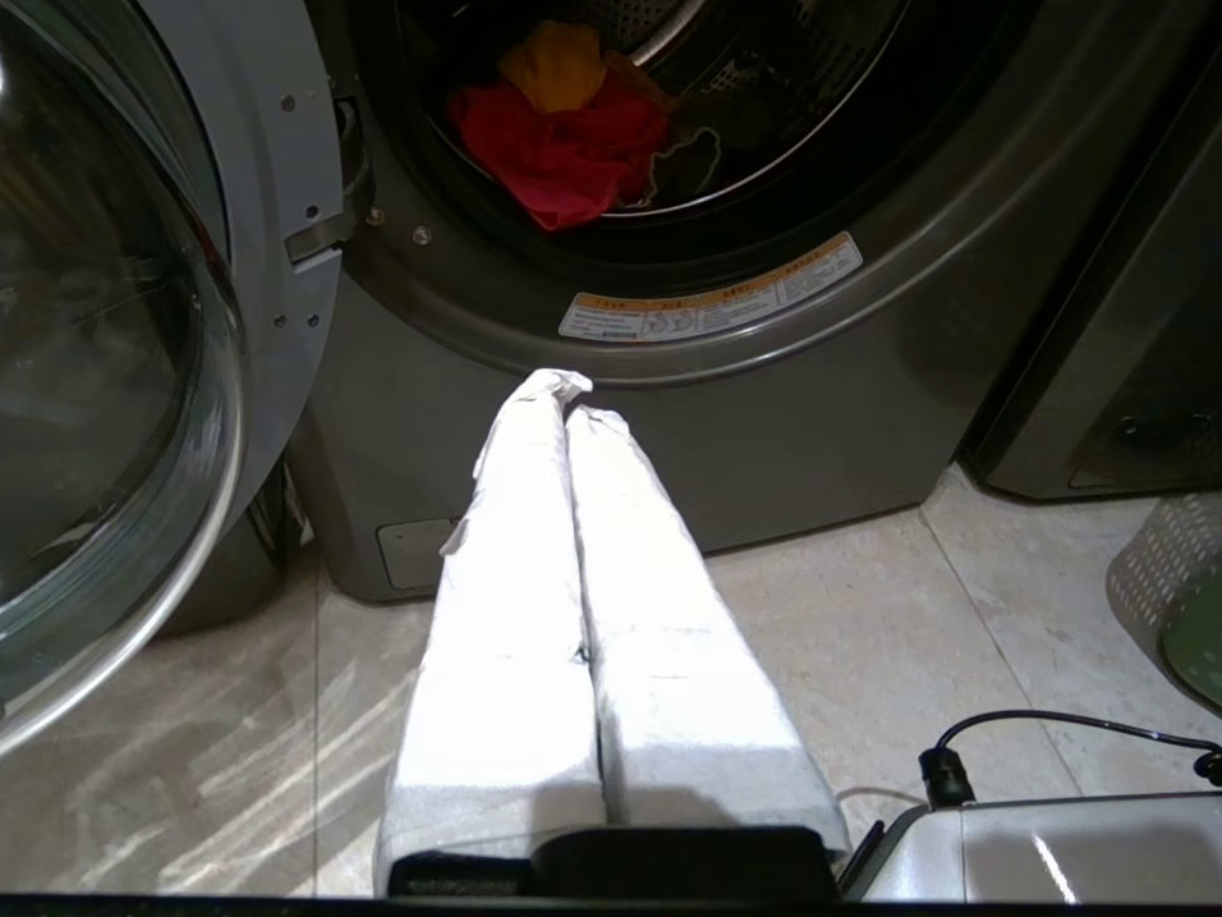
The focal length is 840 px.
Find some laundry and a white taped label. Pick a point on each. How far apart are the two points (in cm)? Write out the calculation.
Laundry: at (568, 157), depth ≈ 69.7 cm
White taped label: at (602, 317), depth ≈ 63.7 cm
Offset across the image ≈ 14.4 cm
Depth offset = 69.7 - 63.7 = 6.0 cm
Straight-line distance = sqrt(offset across the image^2 + depth offset^2) = sqrt(14.4^2 + 6.0^2) = 15.6 cm
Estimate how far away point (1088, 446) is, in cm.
81.4
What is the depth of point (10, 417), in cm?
41.0
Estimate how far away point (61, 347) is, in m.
0.41
